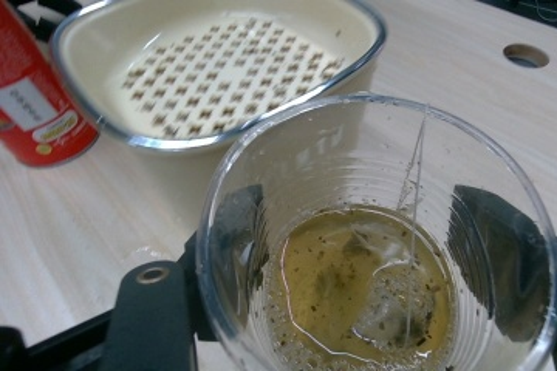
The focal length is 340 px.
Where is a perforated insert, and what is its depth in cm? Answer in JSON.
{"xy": [212, 79], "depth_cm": 18.4}
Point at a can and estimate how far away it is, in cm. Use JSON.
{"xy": [48, 135], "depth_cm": 26.3}
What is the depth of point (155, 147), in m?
0.118
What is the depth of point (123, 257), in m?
0.232
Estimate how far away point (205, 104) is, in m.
0.172
